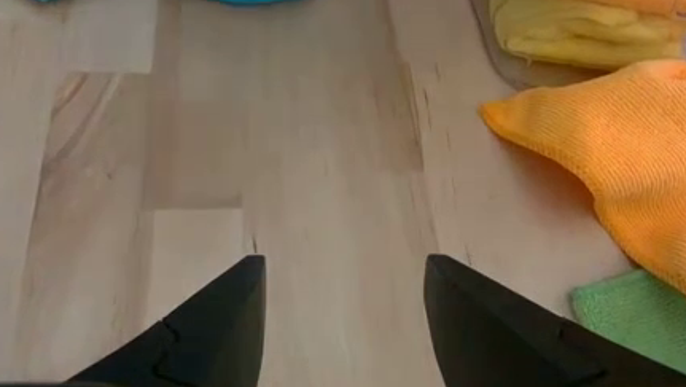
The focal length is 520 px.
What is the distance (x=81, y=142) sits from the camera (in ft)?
0.790

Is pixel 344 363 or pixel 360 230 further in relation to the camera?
pixel 360 230

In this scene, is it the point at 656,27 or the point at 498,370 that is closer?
the point at 498,370

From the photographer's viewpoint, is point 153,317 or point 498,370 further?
point 153,317

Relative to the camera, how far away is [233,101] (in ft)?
0.880

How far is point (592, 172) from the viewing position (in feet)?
0.831

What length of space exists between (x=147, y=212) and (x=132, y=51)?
97mm

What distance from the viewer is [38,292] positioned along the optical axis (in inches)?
8.16

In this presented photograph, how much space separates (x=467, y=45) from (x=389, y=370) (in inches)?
7.87

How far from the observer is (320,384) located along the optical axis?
0.214 meters

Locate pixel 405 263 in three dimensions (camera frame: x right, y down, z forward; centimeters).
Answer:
(2.9, 3.3, 24.6)

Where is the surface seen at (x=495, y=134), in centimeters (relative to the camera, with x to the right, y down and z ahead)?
(8.4, -3.3, 29.1)

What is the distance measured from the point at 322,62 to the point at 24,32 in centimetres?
16.2

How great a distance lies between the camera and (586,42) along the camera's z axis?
29.8 centimetres

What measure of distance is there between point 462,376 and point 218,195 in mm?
174

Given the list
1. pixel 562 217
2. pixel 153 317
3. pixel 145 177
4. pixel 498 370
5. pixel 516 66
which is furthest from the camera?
pixel 516 66

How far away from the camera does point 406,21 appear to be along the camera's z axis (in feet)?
1.048

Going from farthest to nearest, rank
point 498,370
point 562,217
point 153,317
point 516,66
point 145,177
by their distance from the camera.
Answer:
point 516,66, point 562,217, point 145,177, point 153,317, point 498,370

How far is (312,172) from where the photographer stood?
258mm

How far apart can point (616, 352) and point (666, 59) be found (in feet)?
0.848

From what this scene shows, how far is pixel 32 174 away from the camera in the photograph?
229 mm

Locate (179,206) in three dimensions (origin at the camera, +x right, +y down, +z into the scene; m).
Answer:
(-0.077, 0.006, 0.236)

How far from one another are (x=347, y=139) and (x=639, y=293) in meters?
0.158
